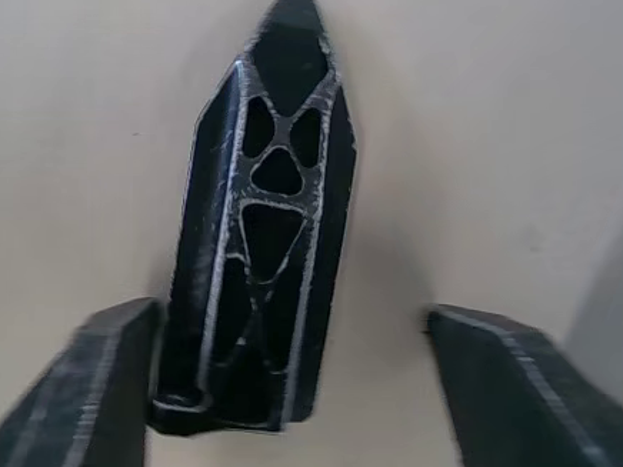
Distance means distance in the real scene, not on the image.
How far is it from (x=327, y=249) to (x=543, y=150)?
0.139 feet

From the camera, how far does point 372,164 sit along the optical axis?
99 mm

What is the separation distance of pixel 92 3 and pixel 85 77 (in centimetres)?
1.2

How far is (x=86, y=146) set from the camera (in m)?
0.094

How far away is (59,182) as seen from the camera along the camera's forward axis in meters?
0.095

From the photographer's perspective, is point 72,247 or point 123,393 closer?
point 123,393

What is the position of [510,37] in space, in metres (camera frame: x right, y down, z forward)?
(0.033, -0.032, 0.097)

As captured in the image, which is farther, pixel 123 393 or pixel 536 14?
pixel 536 14

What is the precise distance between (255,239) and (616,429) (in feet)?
0.169

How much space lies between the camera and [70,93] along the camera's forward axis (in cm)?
9.3

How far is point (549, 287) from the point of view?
0.331 ft

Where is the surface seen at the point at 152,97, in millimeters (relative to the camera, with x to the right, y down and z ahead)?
(-27, -23, 95)

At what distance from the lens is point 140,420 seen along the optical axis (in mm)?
80

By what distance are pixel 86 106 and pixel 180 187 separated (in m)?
0.021

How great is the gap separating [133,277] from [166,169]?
0.066 feet

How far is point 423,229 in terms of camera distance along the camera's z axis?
0.100 m

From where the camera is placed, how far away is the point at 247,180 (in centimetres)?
8.4

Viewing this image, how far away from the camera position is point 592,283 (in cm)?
10.1

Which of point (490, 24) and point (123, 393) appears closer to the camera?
point (123, 393)

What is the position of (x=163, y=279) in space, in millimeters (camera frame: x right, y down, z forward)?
(-26, 8, 97)
